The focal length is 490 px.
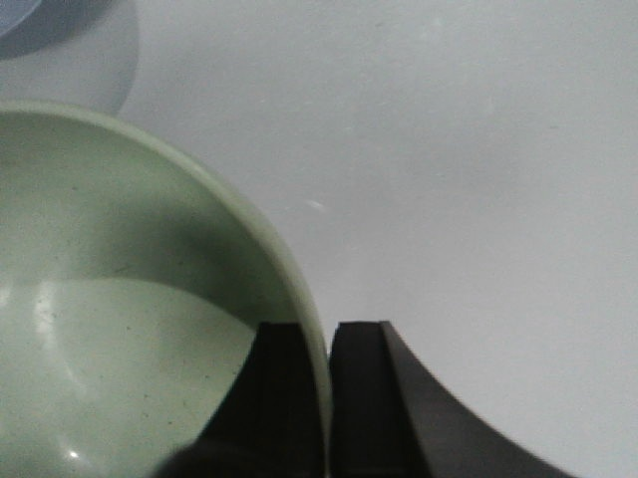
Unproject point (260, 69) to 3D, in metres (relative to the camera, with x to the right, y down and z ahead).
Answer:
(-0.028, -0.082, 0.254)

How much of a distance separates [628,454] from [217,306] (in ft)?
0.682

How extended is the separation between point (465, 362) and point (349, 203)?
9.6 centimetres

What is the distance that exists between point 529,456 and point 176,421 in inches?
4.78

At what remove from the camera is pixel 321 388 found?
91 millimetres

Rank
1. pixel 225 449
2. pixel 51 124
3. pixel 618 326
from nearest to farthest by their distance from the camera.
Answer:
pixel 225 449, pixel 51 124, pixel 618 326

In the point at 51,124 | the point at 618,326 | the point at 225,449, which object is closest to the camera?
the point at 225,449

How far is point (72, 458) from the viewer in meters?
0.156

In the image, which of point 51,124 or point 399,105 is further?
point 399,105

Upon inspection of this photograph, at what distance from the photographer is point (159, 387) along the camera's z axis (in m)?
0.162

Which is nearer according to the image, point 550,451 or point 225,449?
point 225,449

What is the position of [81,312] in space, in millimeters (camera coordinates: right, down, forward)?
(-78, 28, 165)

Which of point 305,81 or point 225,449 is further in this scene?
point 305,81

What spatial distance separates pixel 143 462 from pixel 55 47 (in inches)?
8.71

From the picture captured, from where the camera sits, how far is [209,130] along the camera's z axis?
256 mm

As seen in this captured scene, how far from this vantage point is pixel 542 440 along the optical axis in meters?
0.236

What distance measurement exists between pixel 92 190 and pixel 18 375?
0.213 ft

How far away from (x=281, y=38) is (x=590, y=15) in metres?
0.149

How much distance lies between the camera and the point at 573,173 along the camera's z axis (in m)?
0.234

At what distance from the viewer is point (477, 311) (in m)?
0.240

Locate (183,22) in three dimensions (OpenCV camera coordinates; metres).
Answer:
(-0.069, -0.107, 0.259)

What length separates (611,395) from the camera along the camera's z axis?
232 mm

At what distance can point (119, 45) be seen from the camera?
10.36 inches
